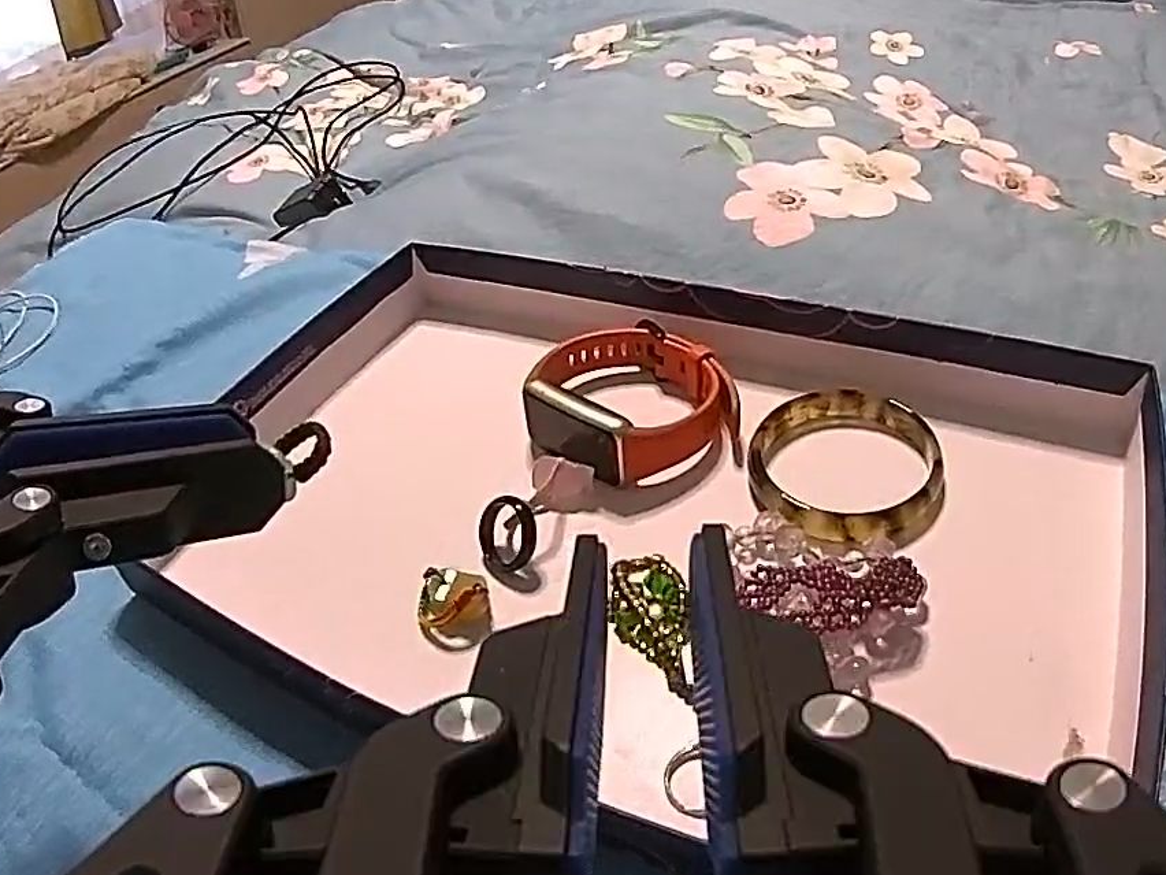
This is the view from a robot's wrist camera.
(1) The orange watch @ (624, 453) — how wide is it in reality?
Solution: 6.9cm.
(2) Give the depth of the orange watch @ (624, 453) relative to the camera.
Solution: 25.5cm.
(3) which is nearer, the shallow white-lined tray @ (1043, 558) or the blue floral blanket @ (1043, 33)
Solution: The shallow white-lined tray.
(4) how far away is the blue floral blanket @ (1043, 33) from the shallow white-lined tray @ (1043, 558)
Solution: 98.2cm.
